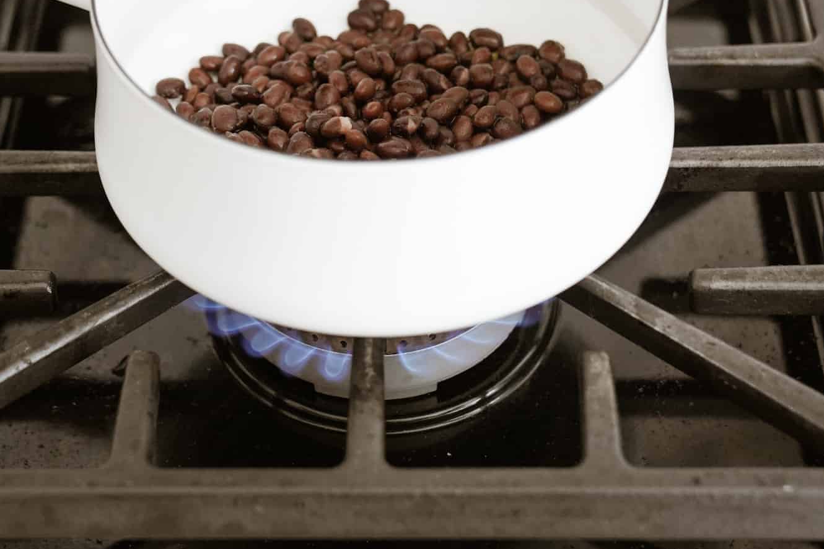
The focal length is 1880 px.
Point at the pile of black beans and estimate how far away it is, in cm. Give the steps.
Position in the image: (378, 89)
Endpoints: (156, 93), (597, 84)
Apparent size = √((597 - 156)² + (93 - 84)²) = 441 px
True size ≈ 14.2 cm
Depth = focal length × true size / apparent size = 1880 × 14.2 / 441 = 60.5 cm
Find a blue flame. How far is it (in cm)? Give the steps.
Position in the image: (339, 362)
Endpoints: (210, 332), (534, 324)
Apparent size = √((534 - 210)² + (332 - 324)²) = 324 px
True size ≈ 9.6 cm
Depth = focal length × true size / apparent size = 1880 × 9.6 / 324 = 55.7 cm
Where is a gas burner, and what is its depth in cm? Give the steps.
Position in the image: (408, 359)
Endpoints: (230, 371), (539, 365)
Apparent size = √((539 - 230)² + (371 - 365)²) = 309 px
True size ≈ 9.3 cm
Depth = focal length × true size / apparent size = 1880 × 9.3 / 309 = 56.6 cm
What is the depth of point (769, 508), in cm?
49.5
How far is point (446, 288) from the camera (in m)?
0.497
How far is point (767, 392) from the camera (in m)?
0.515
